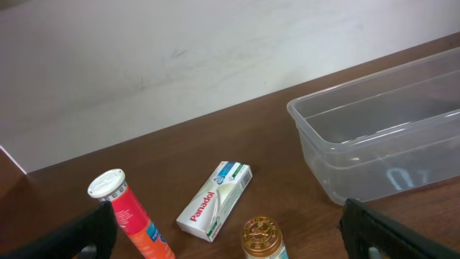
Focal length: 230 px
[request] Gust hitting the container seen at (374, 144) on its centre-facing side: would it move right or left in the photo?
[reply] right
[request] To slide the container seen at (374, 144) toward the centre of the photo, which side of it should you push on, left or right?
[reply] right
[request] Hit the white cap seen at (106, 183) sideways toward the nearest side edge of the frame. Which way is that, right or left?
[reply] left
